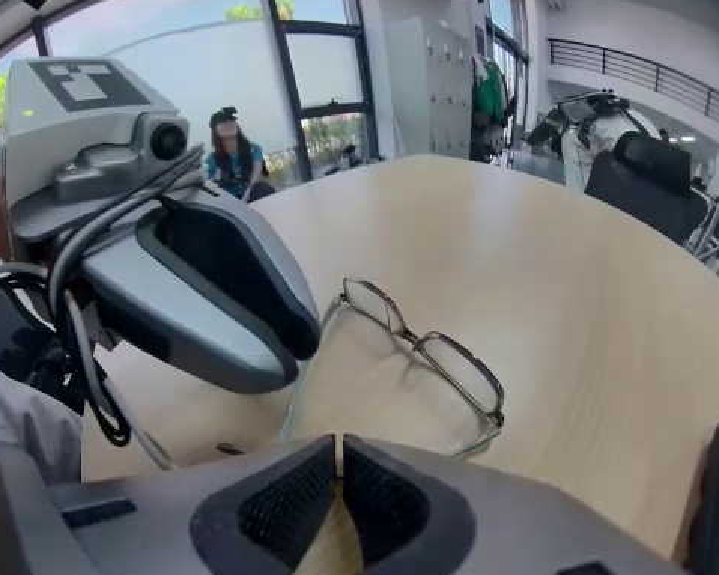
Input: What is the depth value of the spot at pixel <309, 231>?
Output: 32.5 centimetres.
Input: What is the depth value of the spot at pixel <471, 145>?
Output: 286.2 centimetres.
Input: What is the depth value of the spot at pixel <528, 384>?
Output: 12.5 centimetres.
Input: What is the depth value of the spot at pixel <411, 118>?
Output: 199.6 centimetres.
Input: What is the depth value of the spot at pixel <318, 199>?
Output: 43.9 centimetres.
